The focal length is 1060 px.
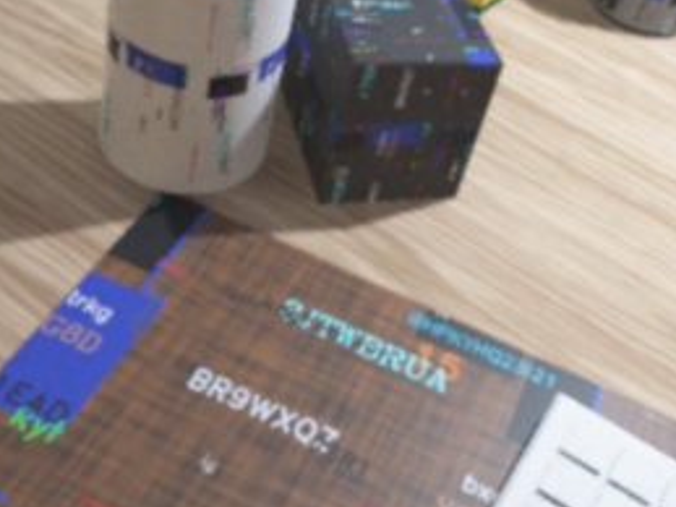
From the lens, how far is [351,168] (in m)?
0.440

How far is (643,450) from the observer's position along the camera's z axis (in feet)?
1.236

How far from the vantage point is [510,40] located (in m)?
0.567

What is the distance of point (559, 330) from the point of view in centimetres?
42.9

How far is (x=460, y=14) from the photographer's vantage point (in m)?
0.433

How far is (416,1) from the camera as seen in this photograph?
0.434 metres
